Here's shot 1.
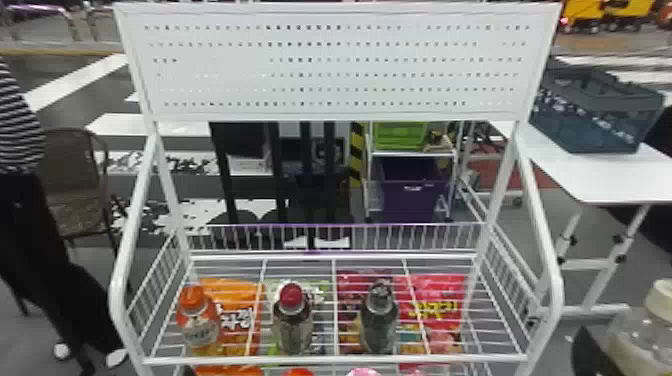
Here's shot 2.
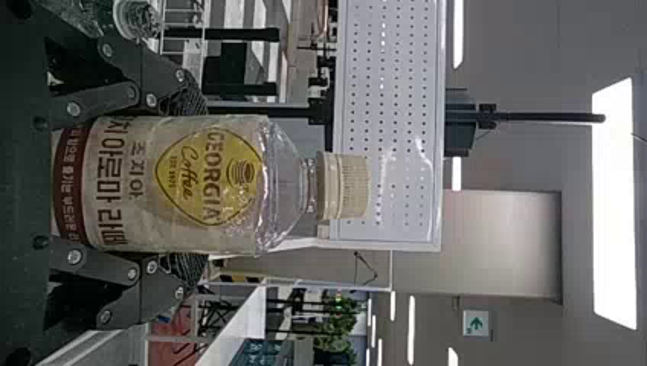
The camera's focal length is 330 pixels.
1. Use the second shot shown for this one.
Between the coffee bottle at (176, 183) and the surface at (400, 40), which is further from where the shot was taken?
That would be the surface at (400, 40).
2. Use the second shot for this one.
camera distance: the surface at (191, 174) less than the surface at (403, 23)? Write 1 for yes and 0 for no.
1
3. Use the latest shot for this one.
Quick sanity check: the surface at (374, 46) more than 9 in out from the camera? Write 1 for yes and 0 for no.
1
